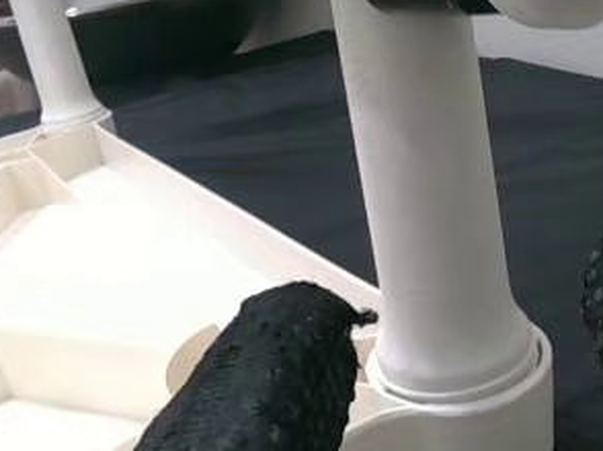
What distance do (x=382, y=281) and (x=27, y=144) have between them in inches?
16.54

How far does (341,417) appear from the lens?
8.7 centimetres

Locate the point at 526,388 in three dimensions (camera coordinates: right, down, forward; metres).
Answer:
(0.063, 0.046, 0.227)

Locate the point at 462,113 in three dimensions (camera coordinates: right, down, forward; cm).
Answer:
(4.1, -2.8, 20.7)

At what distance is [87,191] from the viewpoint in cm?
55.6

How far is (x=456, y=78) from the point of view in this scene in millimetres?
204

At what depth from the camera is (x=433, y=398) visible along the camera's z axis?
22.8 centimetres

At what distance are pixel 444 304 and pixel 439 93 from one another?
58mm

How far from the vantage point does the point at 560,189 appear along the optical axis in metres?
0.446

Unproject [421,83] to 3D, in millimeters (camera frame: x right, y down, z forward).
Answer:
(29, -35, 201)

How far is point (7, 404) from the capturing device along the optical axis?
0.338m

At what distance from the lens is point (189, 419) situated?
7.0cm

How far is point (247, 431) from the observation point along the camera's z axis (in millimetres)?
67

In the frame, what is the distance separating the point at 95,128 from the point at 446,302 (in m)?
0.431

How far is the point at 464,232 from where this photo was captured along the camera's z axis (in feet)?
0.712
